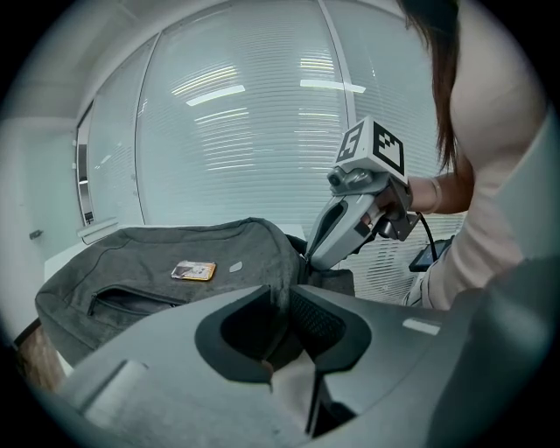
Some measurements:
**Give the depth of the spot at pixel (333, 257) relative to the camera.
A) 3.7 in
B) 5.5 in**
B)

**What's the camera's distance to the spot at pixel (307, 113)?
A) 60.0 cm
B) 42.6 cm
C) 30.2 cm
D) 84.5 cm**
B)

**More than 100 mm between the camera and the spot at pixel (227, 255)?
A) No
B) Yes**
B)

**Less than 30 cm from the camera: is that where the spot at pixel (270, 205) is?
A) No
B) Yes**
A)

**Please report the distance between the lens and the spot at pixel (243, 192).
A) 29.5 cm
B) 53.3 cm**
B)

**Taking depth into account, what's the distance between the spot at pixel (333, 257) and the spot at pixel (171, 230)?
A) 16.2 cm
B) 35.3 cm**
B)

